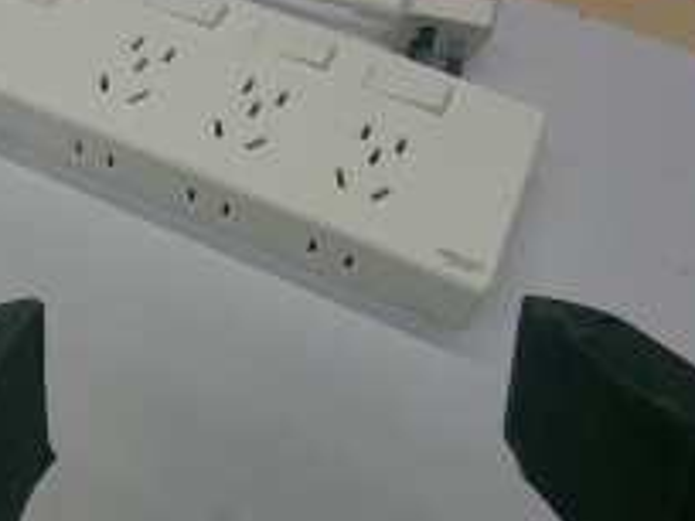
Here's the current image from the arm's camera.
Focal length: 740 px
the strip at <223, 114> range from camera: 251 millimetres
